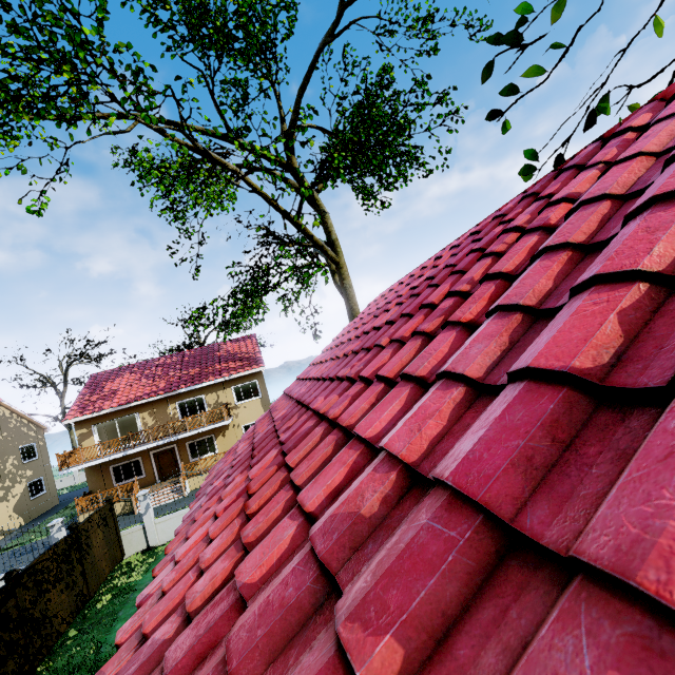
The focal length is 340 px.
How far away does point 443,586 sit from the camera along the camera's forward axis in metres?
0.86

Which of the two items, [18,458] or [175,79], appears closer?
[175,79]

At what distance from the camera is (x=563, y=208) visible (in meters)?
2.47

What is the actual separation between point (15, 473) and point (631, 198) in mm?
38277

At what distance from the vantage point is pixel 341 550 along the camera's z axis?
133 centimetres

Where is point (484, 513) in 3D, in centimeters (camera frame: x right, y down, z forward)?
(41, 48, 93)

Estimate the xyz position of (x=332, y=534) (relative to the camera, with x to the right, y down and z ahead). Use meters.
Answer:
(-0.02, 0.81, 1.40)

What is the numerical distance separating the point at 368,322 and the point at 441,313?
3.55 metres

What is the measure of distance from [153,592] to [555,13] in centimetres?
711

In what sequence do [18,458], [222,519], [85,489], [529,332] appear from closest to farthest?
[529,332] → [222,519] → [18,458] → [85,489]

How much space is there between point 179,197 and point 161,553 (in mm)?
25054

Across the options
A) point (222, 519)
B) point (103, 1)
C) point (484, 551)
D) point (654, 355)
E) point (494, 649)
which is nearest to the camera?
point (494, 649)

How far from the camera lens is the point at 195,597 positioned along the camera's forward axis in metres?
2.12

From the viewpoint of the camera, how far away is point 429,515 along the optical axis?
3.39 feet

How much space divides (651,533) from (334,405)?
257 centimetres

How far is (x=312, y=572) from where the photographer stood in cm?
135

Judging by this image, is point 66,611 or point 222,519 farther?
point 66,611

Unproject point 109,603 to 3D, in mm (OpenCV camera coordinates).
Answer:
(-7315, 8532, 10812)

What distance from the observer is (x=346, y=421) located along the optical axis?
2463 mm

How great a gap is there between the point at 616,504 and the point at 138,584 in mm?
15357

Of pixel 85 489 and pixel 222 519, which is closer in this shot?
pixel 222 519

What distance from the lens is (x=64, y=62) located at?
10.6m

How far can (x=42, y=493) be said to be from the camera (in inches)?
1136
